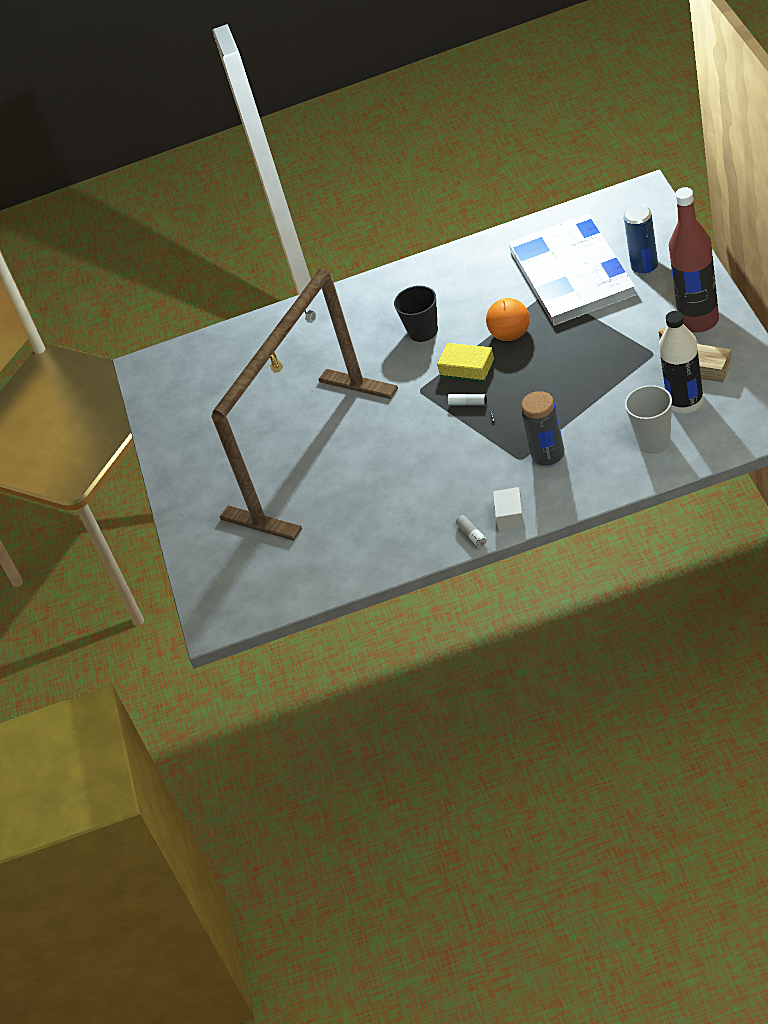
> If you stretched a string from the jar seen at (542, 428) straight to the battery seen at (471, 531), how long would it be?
0.22 meters
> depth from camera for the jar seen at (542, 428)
3.24 meters
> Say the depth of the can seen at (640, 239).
3.53 meters
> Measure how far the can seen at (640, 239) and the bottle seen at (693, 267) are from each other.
0.21 meters
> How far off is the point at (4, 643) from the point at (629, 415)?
1.97 meters
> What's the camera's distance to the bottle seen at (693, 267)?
3.34 meters
